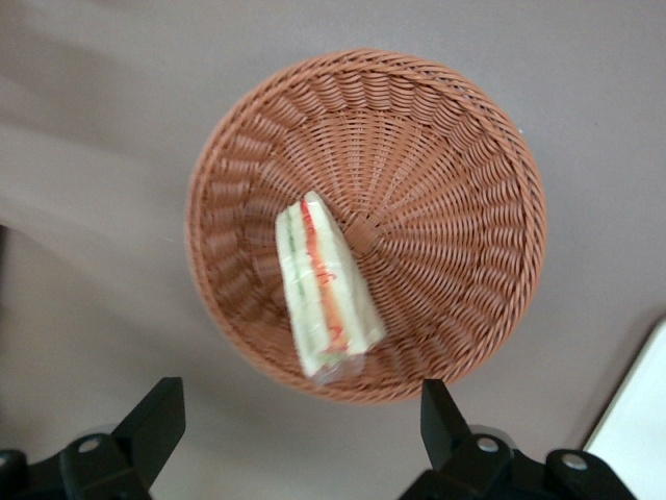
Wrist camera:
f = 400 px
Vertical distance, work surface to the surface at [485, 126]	5.9 cm
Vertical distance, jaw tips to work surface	23.3 cm
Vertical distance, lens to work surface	37.7 cm
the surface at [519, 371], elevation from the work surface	0.0 cm
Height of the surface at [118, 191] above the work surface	0.0 cm
